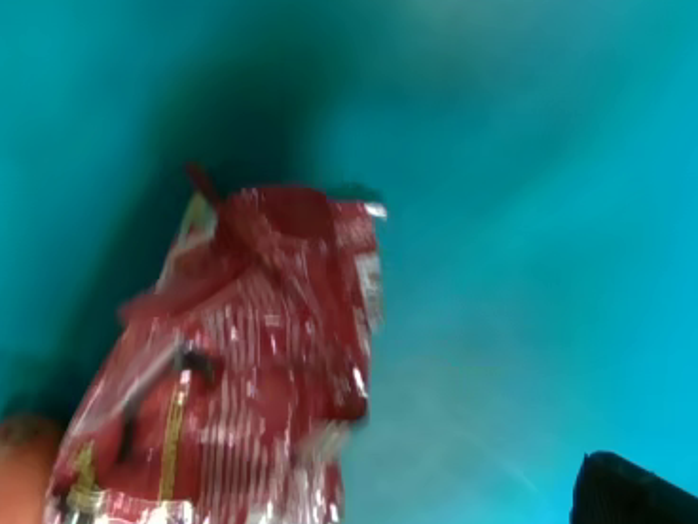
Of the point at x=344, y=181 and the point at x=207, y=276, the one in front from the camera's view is the point at x=207, y=276.
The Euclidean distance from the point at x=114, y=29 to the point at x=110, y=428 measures 8.7cm.
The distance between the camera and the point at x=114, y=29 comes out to 12.7cm.
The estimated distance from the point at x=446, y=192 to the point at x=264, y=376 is 5.7cm.
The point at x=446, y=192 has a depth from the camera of 14.1cm.
